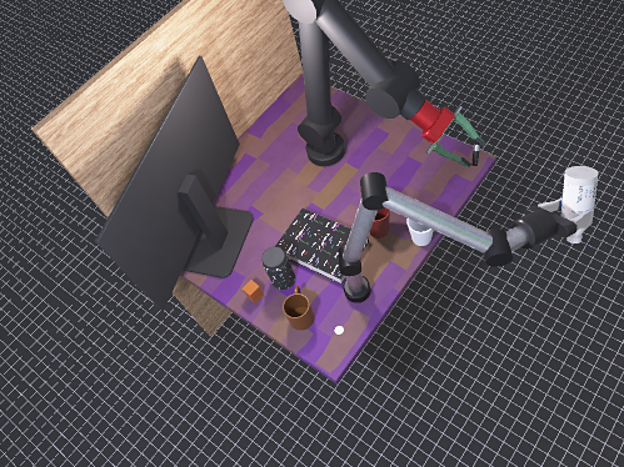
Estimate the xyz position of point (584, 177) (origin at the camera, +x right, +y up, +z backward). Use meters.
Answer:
(0.553, 0.113, -1.154)

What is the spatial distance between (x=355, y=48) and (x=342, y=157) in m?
0.516

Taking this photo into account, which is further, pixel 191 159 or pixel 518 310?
pixel 518 310

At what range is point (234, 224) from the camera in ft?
5.522

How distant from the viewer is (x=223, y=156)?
162.4 cm

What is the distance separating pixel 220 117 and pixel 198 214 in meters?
0.277

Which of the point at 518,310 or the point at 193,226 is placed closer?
the point at 193,226

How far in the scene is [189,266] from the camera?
1.633m

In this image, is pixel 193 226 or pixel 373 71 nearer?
pixel 373 71

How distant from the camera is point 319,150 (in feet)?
5.657

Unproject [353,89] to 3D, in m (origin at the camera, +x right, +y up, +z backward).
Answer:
(0.207, 0.725, -2.891)

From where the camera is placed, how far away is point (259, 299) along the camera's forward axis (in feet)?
5.081

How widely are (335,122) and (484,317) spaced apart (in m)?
0.983

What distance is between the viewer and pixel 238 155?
6.021ft

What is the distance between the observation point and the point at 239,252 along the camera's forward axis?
1.633 m

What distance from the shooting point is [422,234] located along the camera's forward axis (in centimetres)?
147.6

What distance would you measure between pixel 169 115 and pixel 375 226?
0.583m

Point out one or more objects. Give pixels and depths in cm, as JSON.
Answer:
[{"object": "monitor", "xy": [179, 197], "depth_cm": 144.1}, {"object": "jar", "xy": [278, 267], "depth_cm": 145.3}, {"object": "book", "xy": [315, 244], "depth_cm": 157.5}, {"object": "mug", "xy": [296, 309], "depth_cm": 151.0}]
